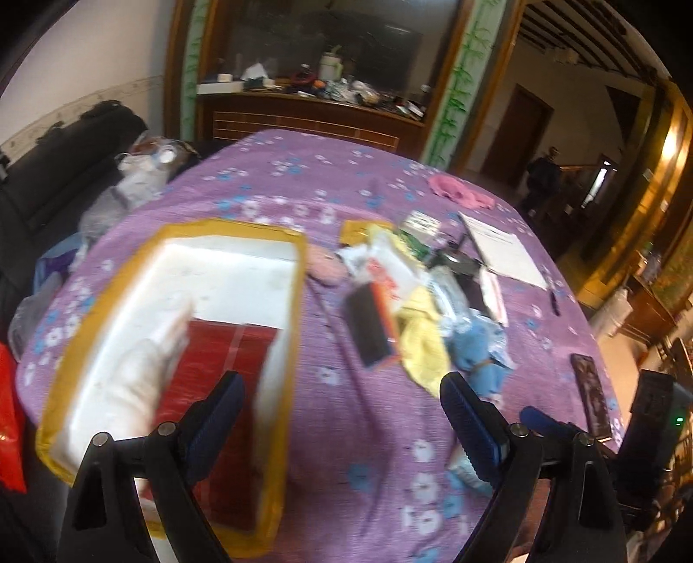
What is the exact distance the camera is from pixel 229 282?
27.1cm

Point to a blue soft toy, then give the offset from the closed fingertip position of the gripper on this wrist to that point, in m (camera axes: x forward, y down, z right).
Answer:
(474, 355), offset (0.114, 0.023, 0.136)

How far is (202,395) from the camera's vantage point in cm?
16.0

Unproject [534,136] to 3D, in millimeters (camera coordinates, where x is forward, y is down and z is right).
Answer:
(3104, -2877, 3391)

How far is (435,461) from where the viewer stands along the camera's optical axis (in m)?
0.19

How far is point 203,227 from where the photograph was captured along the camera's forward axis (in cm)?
27.8

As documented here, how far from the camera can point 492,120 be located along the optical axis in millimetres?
3193

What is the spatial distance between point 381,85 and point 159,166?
3.703ft

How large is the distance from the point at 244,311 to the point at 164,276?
4.38 inches

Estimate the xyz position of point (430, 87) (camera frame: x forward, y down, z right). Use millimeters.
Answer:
(986, -1081, 451)

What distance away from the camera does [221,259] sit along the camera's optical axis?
0.952 feet

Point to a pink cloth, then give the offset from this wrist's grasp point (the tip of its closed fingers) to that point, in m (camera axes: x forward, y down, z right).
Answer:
(459, 191), offset (0.458, -0.308, 0.298)

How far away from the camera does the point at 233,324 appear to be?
0.22 meters

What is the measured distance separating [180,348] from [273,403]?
9.0cm

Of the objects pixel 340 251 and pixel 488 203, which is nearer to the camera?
pixel 340 251

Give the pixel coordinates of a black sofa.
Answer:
(52,173)

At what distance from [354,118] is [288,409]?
130.9cm

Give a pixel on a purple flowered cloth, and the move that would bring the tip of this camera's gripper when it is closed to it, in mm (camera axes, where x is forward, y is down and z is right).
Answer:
(338, 182), offset (377, -273, -7)

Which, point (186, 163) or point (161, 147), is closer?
point (161, 147)

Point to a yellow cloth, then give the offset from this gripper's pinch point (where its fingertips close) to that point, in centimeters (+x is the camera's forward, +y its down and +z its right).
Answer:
[422, 342], offset (12.1, 0.8, 8.0)

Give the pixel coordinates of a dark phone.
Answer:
(591, 394)

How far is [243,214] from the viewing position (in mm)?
347

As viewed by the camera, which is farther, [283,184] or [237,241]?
[283,184]
